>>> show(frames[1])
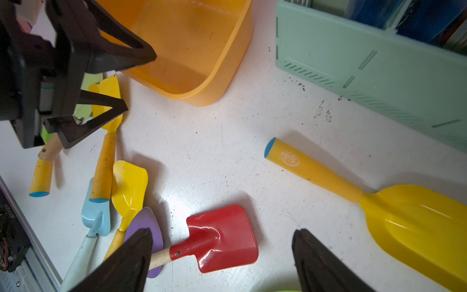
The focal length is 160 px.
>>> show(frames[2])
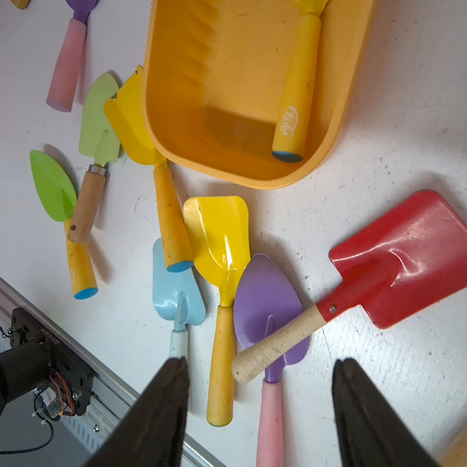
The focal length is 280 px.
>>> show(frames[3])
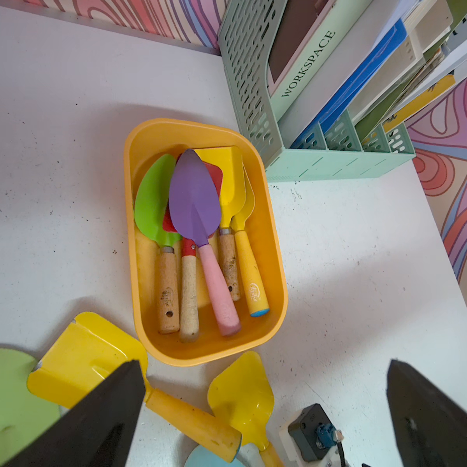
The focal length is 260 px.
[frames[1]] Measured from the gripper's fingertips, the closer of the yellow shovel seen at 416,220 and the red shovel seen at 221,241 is the red shovel.
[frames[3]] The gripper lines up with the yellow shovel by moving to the left.
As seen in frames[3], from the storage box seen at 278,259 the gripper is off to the left.
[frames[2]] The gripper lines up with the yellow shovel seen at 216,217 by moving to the left.
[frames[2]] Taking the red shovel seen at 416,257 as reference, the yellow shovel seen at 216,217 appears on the left side in the photo.
